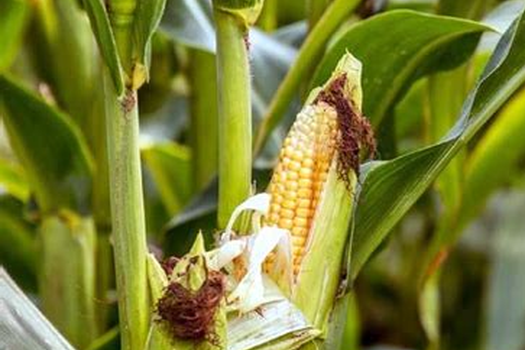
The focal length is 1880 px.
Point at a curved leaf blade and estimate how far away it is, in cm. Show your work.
Location: (401, 52)
Edges: (314, 81), (486, 25)
Span in the image = √((486 - 314)² + (81 - 25)²) = 181 px
Physical span ≈ 12.9 cm
Depth = focal length · physical span / span in the image = 1880 · 12.9 / 181 = 134.0 cm
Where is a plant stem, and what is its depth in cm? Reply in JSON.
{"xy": [127, 223], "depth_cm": 112.9}
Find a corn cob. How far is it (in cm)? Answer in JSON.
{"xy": [317, 258], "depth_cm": 115.0}
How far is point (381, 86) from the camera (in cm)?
135.6
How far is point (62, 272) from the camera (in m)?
1.544
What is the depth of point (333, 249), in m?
1.156
